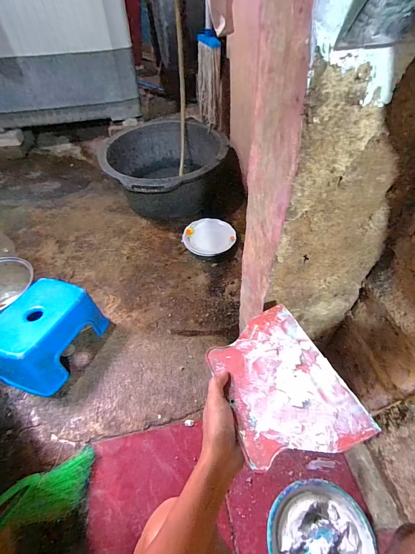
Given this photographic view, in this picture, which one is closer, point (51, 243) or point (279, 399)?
point (279, 399)

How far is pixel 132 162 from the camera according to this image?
4.821 feet

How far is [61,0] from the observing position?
1.37m

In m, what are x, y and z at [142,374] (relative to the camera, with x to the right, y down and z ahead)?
(-0.182, 0.280, 0.827)

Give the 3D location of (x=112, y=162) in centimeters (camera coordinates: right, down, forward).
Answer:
(-43.4, -51.8, 141.8)

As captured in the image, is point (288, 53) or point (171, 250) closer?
point (288, 53)

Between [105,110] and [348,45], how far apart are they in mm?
1826

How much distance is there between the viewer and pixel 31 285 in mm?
903

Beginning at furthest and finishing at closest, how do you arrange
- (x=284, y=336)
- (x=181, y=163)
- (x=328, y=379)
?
1. (x=181, y=163)
2. (x=284, y=336)
3. (x=328, y=379)

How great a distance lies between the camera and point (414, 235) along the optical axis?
37.9 cm

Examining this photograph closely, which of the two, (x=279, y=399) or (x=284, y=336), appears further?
(x=284, y=336)

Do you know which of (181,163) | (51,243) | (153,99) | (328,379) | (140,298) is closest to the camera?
(328,379)

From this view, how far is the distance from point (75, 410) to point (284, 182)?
764 mm

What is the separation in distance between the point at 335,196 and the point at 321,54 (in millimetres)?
142

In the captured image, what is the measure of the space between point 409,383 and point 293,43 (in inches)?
18.67

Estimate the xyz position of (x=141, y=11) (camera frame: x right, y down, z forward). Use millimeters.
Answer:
(-361, -1464, 1763)

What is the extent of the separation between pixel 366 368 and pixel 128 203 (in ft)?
4.06

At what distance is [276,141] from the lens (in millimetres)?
334

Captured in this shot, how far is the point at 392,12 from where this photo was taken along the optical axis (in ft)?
0.67

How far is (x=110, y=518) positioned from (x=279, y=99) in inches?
32.04

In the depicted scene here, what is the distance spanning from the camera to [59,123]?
1.77m

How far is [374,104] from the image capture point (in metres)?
0.26

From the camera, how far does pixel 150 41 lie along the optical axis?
186.4 centimetres
